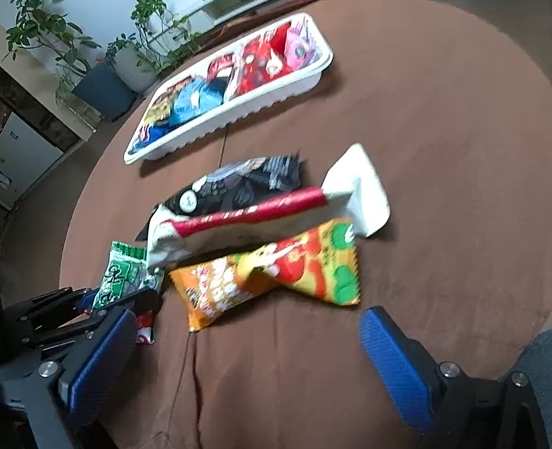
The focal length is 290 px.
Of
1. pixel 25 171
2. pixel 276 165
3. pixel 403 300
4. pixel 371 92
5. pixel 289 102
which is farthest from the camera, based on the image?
pixel 25 171

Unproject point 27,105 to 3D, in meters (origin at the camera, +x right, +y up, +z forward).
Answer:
(-2.927, 1.461, 2.240)

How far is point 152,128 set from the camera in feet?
1.138

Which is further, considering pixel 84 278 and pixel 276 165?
pixel 84 278

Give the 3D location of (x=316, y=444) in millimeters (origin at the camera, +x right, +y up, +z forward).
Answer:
(27, -123, 126)

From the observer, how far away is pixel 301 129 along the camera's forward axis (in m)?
0.265

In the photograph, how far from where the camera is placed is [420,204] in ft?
0.572

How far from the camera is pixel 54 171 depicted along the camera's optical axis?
3.047 m

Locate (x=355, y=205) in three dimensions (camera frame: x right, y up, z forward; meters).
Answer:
(0.048, 0.011, 0.169)

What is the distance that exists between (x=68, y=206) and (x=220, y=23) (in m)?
2.055

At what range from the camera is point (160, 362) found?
19.8cm

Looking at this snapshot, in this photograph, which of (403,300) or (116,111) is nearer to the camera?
(403,300)

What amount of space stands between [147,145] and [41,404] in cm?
35.7

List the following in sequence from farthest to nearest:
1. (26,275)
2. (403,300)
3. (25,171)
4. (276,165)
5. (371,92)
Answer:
(25,171) → (26,275) → (371,92) → (276,165) → (403,300)

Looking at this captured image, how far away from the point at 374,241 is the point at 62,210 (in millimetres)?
2806

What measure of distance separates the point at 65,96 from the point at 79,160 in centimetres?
79.8

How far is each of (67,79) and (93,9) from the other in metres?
0.845

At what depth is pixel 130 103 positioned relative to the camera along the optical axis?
2.440 m

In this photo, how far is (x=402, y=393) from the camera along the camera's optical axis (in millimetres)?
76

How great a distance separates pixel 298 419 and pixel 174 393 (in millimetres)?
99

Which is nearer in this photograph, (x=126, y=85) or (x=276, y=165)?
(x=276, y=165)

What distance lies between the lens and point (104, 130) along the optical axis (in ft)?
8.580

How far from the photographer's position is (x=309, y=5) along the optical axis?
1.517 feet
